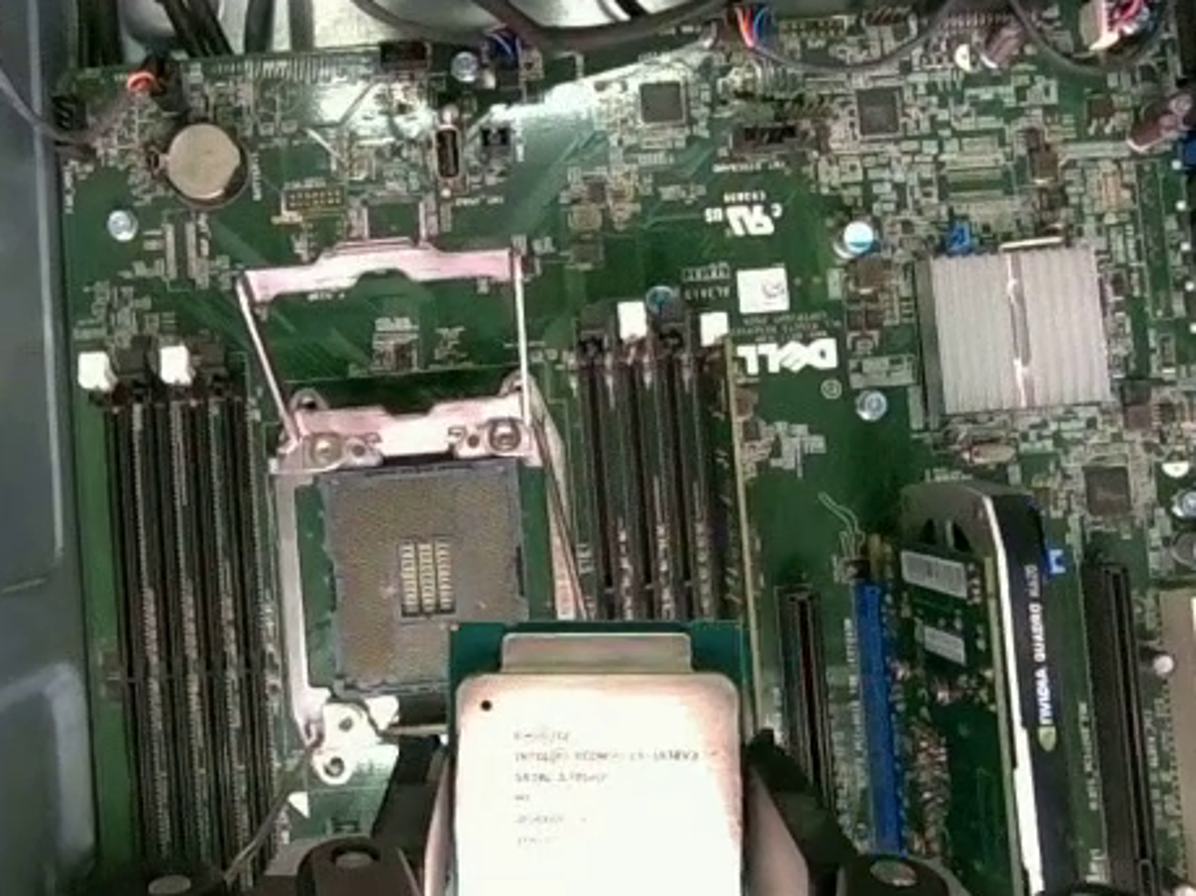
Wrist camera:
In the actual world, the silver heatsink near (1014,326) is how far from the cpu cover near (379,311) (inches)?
About 6.5 inches.

